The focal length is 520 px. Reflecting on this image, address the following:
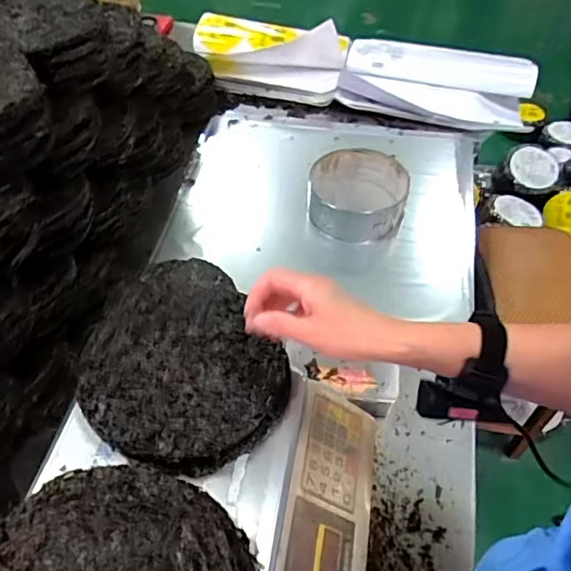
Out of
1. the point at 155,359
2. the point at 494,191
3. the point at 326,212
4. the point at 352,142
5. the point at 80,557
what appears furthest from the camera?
the point at 494,191

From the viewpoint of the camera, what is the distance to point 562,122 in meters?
2.32

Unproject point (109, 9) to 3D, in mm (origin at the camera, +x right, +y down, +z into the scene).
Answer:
(-324, -507, 962)

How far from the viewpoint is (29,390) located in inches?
31.04

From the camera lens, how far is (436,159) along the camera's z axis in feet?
4.35

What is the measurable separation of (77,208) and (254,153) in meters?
0.66

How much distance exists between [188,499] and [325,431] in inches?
7.51

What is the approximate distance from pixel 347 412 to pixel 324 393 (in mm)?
38

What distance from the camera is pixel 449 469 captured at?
0.78 metres

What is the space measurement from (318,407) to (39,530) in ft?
0.97

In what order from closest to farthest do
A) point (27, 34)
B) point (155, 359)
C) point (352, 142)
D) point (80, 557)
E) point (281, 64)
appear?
point (80, 557), point (155, 359), point (27, 34), point (352, 142), point (281, 64)

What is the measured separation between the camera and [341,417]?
59.8cm

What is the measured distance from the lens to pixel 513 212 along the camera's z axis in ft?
5.96

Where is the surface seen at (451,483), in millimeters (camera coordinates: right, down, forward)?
(244, 291, 767)

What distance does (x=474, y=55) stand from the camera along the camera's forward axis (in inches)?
55.39

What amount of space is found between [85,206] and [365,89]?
0.87 m

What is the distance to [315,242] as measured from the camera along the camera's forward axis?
3.610ft

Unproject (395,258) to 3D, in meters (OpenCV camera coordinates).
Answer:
(0.223, -0.055, 1.058)

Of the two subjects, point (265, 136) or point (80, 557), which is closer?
point (80, 557)

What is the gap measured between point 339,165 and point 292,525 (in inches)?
33.29

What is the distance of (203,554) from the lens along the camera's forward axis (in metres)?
0.39

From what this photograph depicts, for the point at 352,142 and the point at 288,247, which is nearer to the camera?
the point at 288,247

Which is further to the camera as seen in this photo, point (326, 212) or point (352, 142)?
point (352, 142)
